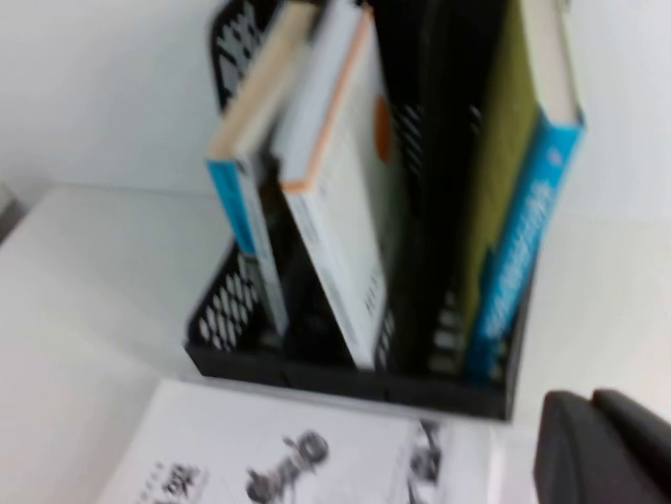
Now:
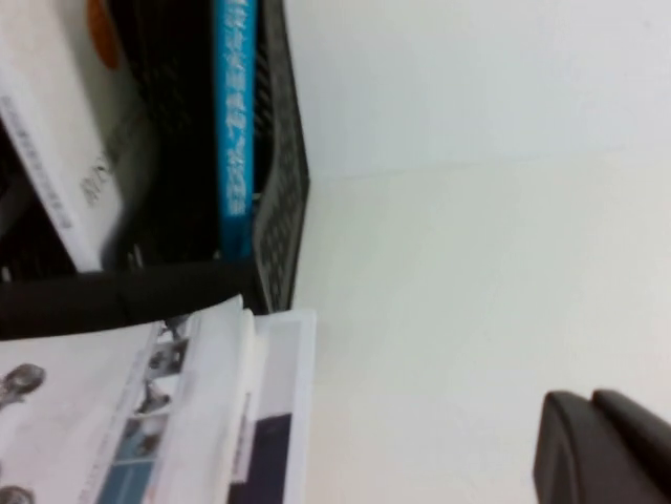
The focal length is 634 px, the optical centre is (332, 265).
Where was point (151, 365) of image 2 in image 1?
[412, 467]
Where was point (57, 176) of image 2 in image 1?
[353, 311]
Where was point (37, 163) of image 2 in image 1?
[341, 304]
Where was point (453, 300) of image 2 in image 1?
out of view
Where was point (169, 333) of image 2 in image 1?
[425, 437]
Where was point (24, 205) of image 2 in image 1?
[304, 271]
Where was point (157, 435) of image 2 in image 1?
out of view
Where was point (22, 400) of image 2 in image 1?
[314, 471]
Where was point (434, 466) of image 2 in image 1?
out of view
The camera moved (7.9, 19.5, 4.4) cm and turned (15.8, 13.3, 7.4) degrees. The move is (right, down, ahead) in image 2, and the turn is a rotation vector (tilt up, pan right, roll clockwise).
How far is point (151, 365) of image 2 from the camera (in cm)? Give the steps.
Match in image 1: (412, 467)
Lens distortion: small
Without the rotation = (412, 467) rotated by (-15.8, -13.3, -7.4) degrees = (306, 677)
Shift in y = 677 - 365 = 312 px
Pixels from centre = 677 - 265 = 412 px
Depth = (focal length * move down - pixels from centre * move ahead) / shift = (634 * 19.5 - 412 * 4.4) / 312 = (12363 - 1812.8) / 312 = 10550.2 / 312 = 33.8 cm
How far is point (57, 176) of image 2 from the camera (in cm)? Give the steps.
Match in image 1: (353, 311)
Lens distortion: small
Without the rotation = (353, 311) rotated by (-15.8, -13.3, -7.4) degrees = (219, 505)
Shift in y = 505 - 176 = 329 px
Pixels from centre = 505 - 265 = 240 px
Depth = (focal length * move down - pixels from centre * move ahead) / shift = (634 * 19.5 - 240 * 4.4) / 329 = (12363 - 1056) / 329 = 11307 / 329 = 34.4 cm
